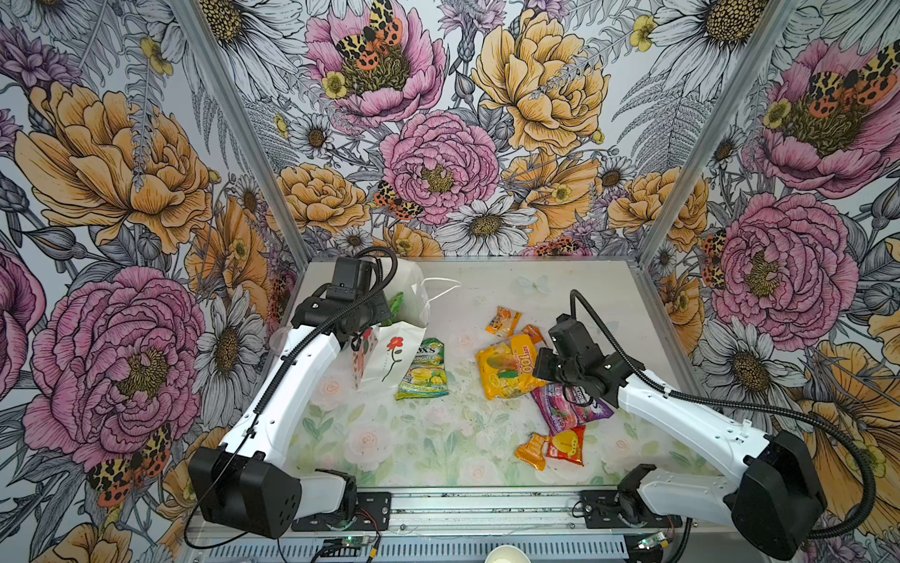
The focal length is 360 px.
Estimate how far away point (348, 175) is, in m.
1.02
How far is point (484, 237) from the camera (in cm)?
120.6
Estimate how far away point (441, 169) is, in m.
1.01
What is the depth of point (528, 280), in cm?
118.3
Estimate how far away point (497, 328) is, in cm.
103.9
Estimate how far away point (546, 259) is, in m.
1.30
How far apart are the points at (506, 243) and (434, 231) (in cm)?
25.1
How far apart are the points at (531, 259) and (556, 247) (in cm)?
9.8
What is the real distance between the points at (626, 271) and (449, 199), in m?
0.65
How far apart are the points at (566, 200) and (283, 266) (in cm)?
90.9
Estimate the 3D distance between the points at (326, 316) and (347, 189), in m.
0.65
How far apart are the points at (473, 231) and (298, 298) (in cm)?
59.7
